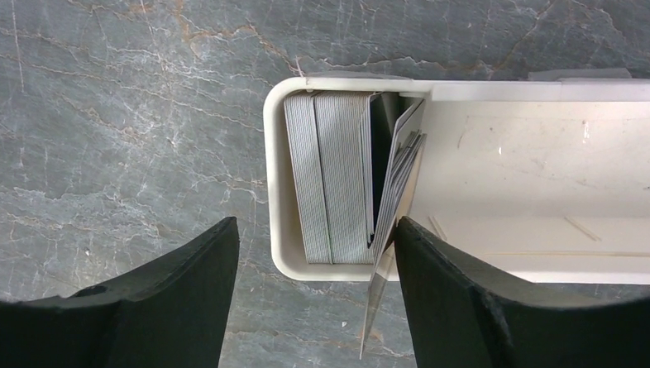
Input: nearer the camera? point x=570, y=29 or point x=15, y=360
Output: Point x=15, y=360
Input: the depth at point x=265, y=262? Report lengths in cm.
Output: 24.8 cm
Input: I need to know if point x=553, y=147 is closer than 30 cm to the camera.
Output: Yep
